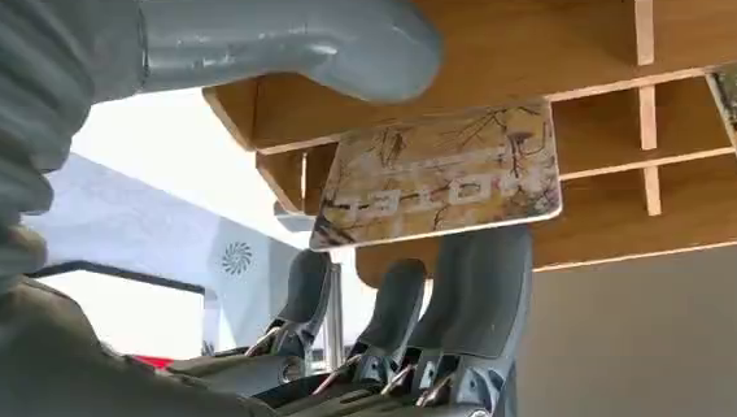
(1) What's the distance to the point at (x=336, y=116) from the camera position (centimeters)?
Solution: 15.0 centimetres
(2) Estimate the distance between the camera and the point at (x=614, y=234). In centimeters, please.
Solution: 15.9 centimetres
(3) camera to the point at (x=732, y=360) distance pls
In centimeters, please.
Solution: 26.5 centimetres
(4) Report the depth value at the point at (x=567, y=379). In centimeters, please.
Solution: 29.7 centimetres
